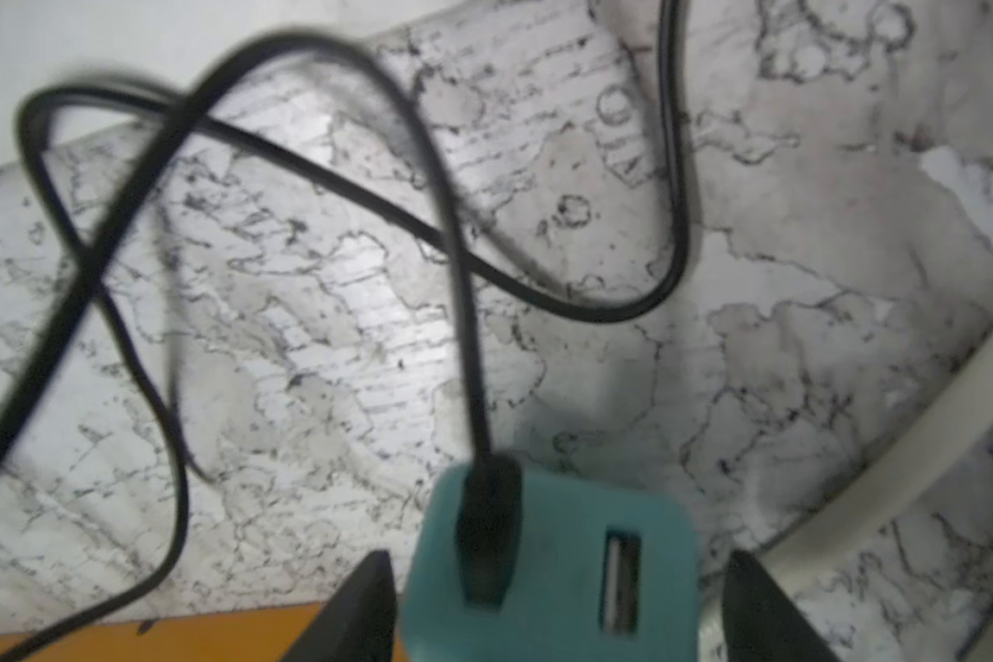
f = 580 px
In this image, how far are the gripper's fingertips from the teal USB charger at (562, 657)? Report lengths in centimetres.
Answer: 1.2 centimetres.
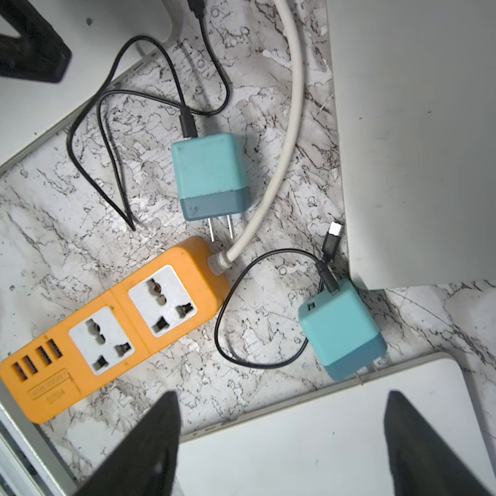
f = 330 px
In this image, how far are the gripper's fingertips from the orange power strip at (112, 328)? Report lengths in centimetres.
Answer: 15.9 centimetres.
